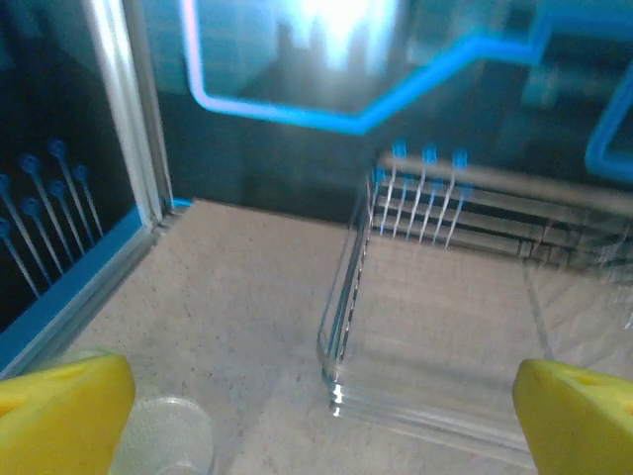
Query: The spot at pixel (395, 117) is how far from the camera?
Result: 18 in
Query: Guess how far the spot at pixel (226, 137) is from the lens.
Result: 20 in
Query: Please report the distance between the lens and the spot at pixel (335, 175).
Result: 20 in
Query: what's the real distance the spot at pixel (316, 180) to the spot at pixel (341, 99)
Result: 5 in
Query: The spot at pixel (341, 99) is how far from the camera?
Result: 18 in
Query: Give me the depth of the spot at pixel (609, 301).
Result: 19 in
Query: When you look at this picture and think about how far things are from the camera, which would you say is nearer, the spot at pixel (209, 18) or the spot at pixel (316, 180)?
Result: The spot at pixel (209, 18)
